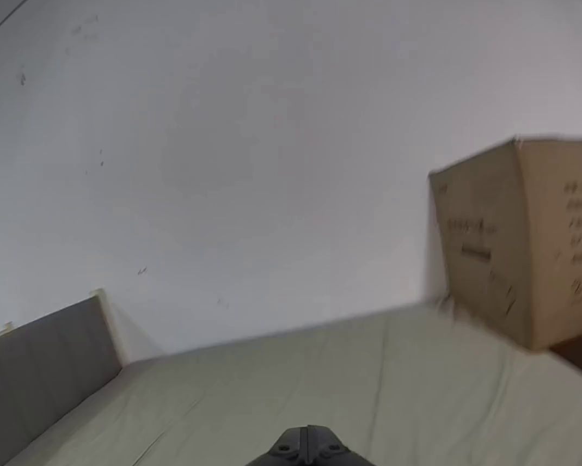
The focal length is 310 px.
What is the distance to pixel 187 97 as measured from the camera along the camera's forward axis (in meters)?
1.231

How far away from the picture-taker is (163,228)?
1.261 metres

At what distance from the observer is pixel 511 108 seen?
3.540ft

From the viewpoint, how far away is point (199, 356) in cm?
113.4

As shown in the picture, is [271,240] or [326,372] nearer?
[326,372]

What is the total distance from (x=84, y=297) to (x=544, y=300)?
1809 millimetres

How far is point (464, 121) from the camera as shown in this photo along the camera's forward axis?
1.112 metres

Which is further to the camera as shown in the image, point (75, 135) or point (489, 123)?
point (75, 135)

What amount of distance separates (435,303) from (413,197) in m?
0.421

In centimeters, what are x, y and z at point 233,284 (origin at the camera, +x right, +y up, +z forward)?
(-23.7, -20.7, 123.5)

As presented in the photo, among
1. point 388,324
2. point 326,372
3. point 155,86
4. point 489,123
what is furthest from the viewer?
point 155,86

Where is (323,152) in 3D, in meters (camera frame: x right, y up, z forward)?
(0.120, 0.314, 1.182)

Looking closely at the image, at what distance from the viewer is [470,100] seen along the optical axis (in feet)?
3.616

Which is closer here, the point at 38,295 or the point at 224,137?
the point at 224,137

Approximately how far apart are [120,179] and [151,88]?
17.14 inches

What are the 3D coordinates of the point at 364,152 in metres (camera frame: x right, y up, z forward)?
(0.277, 0.318, 1.165)

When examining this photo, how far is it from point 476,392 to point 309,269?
0.798 m

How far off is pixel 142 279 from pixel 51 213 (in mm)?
676

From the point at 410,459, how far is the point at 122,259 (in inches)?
53.30

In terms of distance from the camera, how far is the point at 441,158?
1.132 m

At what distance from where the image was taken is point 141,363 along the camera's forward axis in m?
1.216

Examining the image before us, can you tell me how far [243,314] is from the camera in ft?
4.051

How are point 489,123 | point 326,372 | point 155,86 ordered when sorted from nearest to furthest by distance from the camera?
1. point 326,372
2. point 489,123
3. point 155,86
